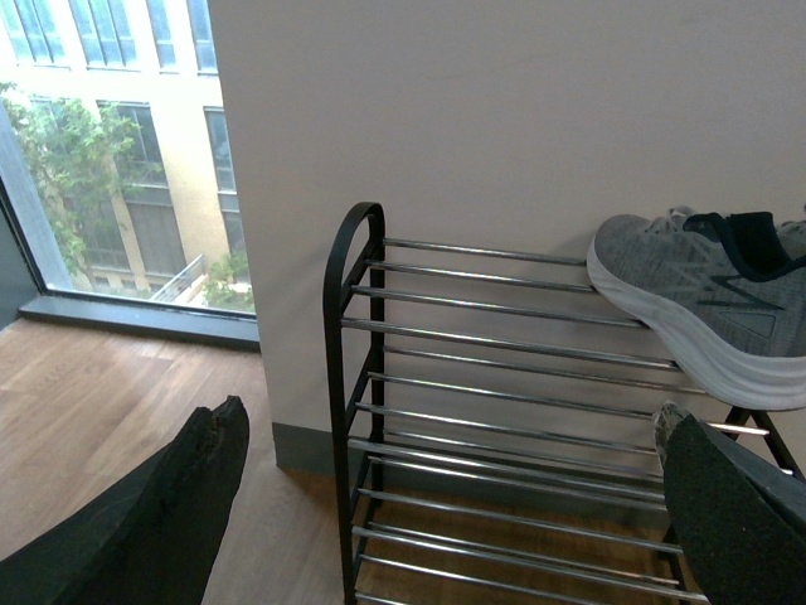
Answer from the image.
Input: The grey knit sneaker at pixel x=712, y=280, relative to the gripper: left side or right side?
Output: Right
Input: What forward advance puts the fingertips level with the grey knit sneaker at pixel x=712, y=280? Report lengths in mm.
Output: 254 mm
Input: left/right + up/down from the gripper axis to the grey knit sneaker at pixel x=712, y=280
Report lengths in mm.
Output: Right by 222 mm; down by 97 mm
